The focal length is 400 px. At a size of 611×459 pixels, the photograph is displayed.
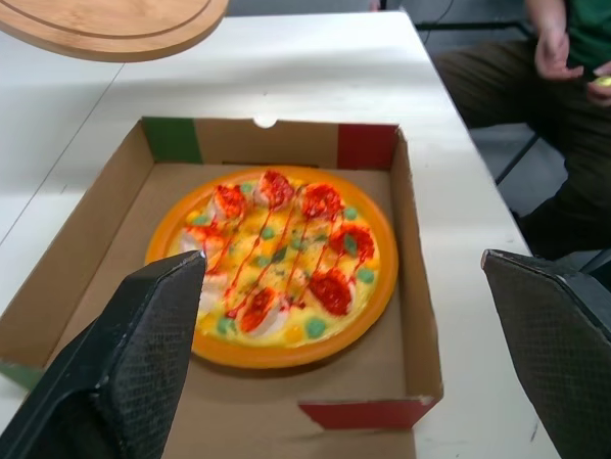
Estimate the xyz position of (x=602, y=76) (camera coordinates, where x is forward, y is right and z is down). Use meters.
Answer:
(0.736, 0.558, -0.288)

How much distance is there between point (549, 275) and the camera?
0.075 meters

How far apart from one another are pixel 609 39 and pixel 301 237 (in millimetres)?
887

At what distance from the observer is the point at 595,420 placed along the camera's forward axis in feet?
0.208

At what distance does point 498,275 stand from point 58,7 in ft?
0.965

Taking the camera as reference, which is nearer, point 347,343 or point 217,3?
point 347,343

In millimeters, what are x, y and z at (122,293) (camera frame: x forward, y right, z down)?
(73, -33, 12)

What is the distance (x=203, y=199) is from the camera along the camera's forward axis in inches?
12.08

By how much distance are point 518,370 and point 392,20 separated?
647 mm

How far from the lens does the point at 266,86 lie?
45.8 cm

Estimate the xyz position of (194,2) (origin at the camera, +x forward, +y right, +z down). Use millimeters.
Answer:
(297, -83, -170)

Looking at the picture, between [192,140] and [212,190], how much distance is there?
60mm

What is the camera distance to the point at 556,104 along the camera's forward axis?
895 mm

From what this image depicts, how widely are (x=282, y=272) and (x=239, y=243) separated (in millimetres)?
39

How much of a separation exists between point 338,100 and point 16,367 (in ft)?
1.203

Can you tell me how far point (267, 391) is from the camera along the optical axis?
224mm

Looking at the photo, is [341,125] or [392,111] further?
[392,111]

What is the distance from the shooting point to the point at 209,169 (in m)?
0.356

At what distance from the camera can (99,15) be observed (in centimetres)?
25.8

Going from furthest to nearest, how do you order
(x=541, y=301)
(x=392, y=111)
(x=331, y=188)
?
(x=392, y=111) → (x=331, y=188) → (x=541, y=301)

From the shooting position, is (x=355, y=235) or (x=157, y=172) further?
(x=157, y=172)

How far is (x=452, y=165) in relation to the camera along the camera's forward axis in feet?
1.186

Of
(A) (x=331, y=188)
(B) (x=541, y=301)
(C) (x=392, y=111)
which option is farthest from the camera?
(C) (x=392, y=111)
